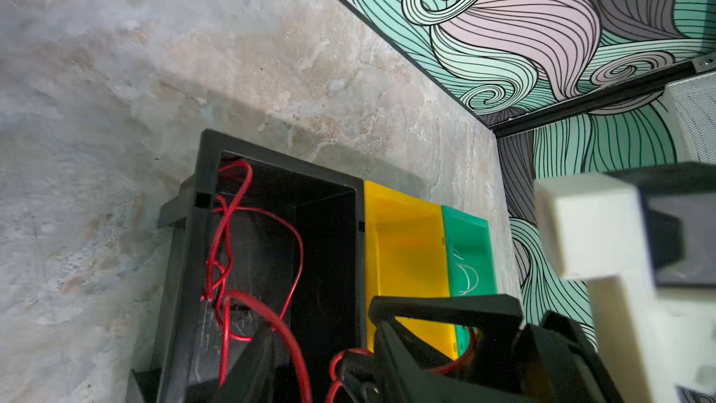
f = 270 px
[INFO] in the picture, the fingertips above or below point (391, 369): above
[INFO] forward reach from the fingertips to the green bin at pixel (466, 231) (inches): 8.8
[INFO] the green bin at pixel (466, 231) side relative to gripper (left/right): right
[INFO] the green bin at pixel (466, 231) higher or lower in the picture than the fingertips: higher
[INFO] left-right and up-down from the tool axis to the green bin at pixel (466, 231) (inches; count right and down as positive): (7.5, 5.1)
